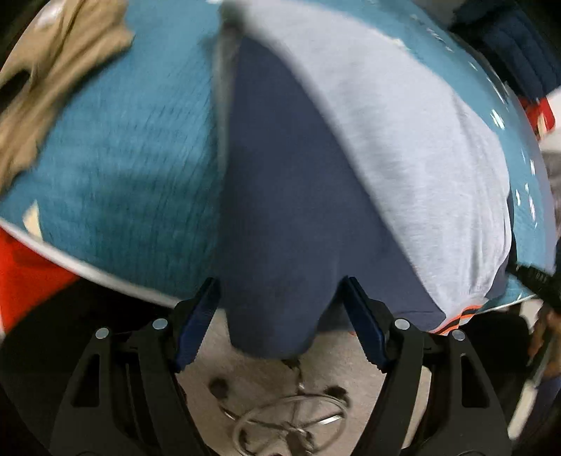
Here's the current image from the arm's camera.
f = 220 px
depth at the spot at pixel (350, 297): 10.2 cm
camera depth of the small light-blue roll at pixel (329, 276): no small light-blue roll visible
the spot at pixel (244, 262) range from camera: 10.7 cm
